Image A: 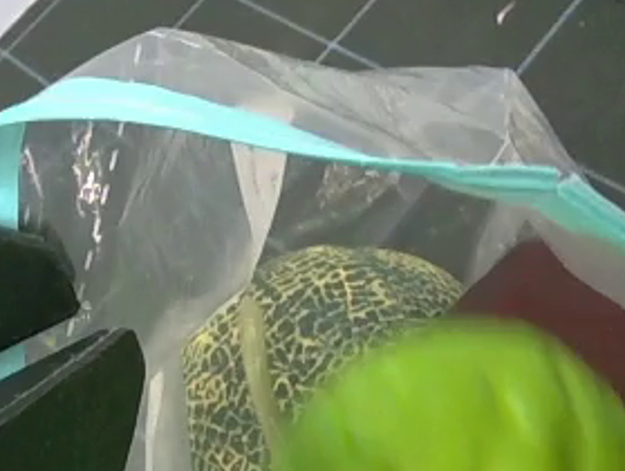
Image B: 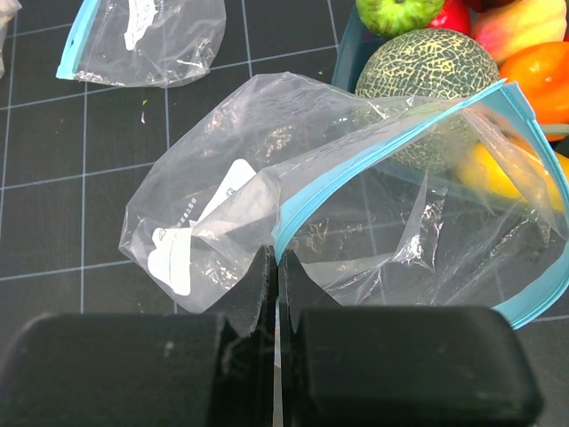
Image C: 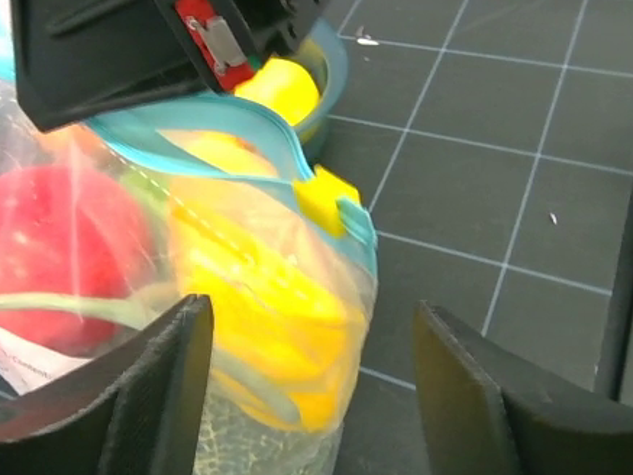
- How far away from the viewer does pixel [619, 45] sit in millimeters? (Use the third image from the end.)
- 413 millimetres
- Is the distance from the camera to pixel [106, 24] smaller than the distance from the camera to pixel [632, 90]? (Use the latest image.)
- Yes
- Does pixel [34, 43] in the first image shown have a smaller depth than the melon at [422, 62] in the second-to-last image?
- No
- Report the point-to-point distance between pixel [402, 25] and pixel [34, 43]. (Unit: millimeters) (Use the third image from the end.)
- 250 millimetres
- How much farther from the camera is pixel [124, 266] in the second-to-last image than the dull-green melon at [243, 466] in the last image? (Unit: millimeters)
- 159 millimetres
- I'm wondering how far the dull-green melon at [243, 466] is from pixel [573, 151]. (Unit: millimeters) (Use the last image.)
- 354 millimetres
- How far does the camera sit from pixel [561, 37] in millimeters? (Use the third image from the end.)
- 428 millimetres
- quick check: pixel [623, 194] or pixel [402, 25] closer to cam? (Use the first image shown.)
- Pixel [623, 194]
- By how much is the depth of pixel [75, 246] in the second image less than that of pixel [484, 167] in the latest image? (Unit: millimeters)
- 62 millimetres
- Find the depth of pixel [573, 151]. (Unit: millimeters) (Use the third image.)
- 437 millimetres
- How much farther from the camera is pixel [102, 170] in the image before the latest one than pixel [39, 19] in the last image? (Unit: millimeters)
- 256 millimetres
